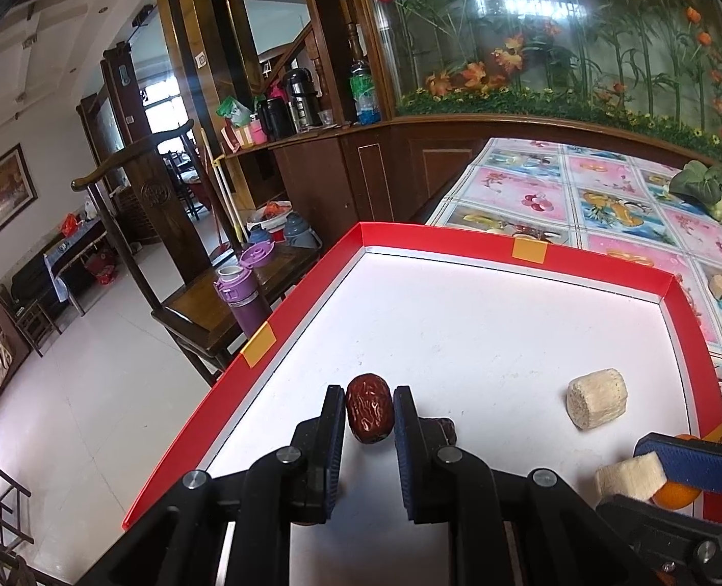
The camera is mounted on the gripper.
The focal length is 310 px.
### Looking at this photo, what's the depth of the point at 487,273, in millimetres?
217 millimetres.

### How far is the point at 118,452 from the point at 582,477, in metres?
1.586 metres.

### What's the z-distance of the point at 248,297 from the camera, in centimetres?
47.3 centimetres.

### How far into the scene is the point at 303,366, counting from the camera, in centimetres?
17.8 centimetres.

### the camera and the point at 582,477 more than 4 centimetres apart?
Yep.

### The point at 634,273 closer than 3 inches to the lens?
Nope.

